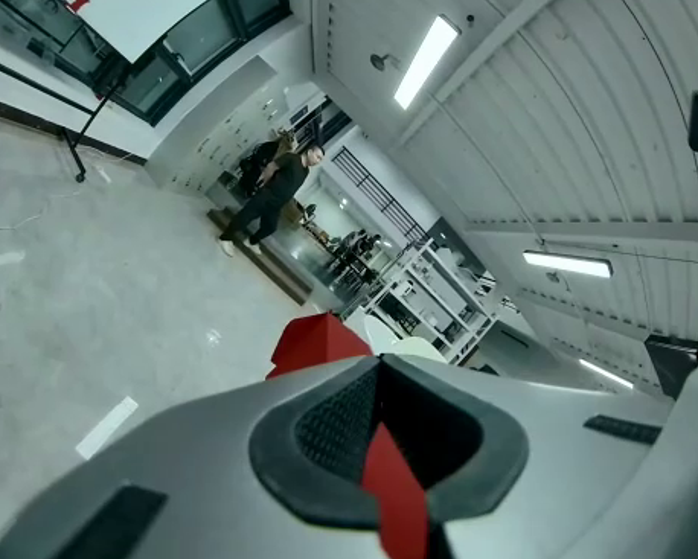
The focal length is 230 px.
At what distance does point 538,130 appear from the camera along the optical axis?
1.277m

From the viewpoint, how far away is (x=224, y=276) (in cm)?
210.6

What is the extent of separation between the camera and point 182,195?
7.899 ft

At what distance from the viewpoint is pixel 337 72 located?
269.4 centimetres

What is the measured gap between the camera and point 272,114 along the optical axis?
2.470m

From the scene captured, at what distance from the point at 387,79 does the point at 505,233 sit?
2.554 m

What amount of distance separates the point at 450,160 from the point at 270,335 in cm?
295.5

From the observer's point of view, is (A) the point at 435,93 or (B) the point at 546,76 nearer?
(B) the point at 546,76

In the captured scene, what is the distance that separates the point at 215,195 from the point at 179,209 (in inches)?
41.78

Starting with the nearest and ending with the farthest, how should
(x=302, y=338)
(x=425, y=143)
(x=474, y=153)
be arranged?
1. (x=302, y=338)
2. (x=474, y=153)
3. (x=425, y=143)

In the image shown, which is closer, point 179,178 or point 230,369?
point 230,369

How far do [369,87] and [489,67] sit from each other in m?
1.894

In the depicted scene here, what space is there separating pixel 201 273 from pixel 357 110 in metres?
3.215

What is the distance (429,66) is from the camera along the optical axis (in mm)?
1251

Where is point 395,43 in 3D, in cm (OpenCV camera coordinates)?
(41.8, -237.7, 157.2)

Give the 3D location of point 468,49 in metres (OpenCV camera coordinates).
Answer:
(0.927, -1.819, 1.133)

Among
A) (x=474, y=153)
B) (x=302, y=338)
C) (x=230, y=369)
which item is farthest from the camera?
(x=474, y=153)

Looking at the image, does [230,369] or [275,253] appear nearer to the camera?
[230,369]

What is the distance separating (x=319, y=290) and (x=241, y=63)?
3272 mm

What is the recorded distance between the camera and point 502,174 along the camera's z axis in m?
2.059

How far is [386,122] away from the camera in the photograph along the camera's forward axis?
296.7cm

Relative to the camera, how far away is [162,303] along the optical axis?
1.233 m

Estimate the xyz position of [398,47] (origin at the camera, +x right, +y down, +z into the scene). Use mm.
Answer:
(455, -2346, 1604)
